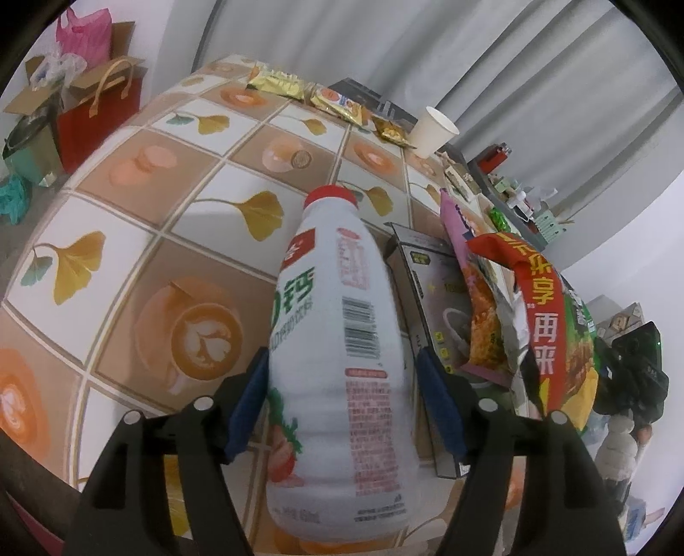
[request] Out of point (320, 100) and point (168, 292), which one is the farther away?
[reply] Point (320, 100)
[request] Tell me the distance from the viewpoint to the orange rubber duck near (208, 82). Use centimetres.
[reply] Can't see any orange rubber duck
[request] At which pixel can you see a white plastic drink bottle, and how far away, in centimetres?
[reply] (337, 342), 9.2 centimetres
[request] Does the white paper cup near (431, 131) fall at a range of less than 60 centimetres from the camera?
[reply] Yes
